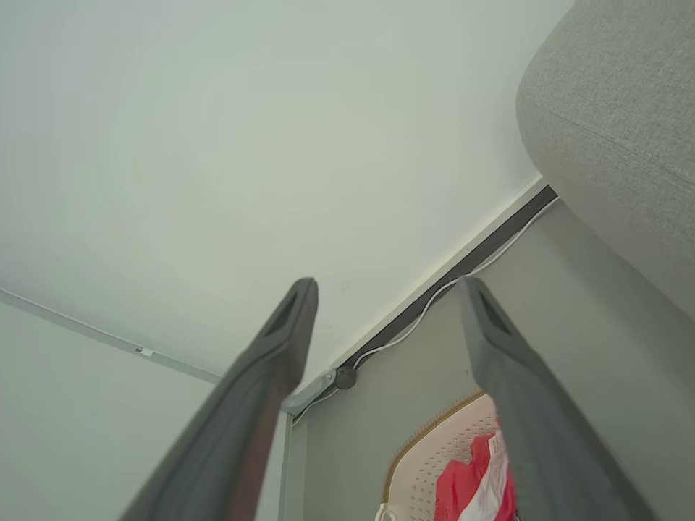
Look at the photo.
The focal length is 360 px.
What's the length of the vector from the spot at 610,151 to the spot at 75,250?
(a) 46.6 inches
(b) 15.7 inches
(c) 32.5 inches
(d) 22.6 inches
(c) 32.5 inches
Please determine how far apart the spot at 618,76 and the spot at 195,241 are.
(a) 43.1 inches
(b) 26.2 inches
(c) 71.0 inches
(b) 26.2 inches
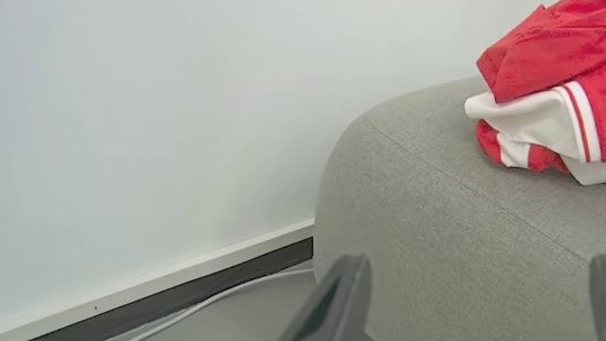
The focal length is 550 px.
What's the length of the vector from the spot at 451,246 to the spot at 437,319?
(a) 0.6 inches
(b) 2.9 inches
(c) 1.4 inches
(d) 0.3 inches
(b) 2.9 inches
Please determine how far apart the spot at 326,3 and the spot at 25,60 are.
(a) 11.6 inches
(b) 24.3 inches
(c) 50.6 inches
(a) 11.6 inches
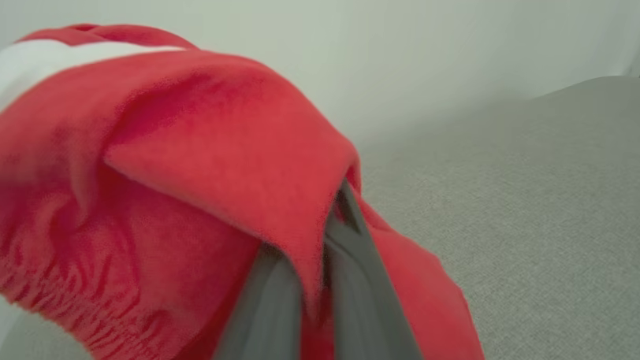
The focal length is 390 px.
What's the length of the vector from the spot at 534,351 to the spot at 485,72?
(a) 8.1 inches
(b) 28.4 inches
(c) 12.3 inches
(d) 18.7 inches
(d) 18.7 inches
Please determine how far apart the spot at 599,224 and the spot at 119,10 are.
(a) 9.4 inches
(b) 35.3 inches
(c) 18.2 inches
(c) 18.2 inches
